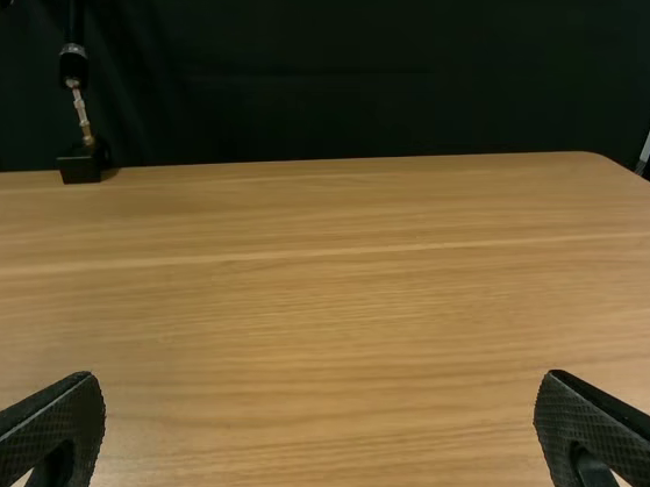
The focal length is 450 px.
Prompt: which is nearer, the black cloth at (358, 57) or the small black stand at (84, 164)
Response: small black stand

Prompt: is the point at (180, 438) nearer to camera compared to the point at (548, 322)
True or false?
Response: true

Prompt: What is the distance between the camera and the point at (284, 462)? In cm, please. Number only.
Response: 25

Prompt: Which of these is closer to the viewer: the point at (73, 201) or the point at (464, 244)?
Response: point at (464, 244)

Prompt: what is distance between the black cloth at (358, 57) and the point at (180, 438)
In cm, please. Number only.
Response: 56

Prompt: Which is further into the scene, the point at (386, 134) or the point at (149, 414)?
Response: point at (386, 134)

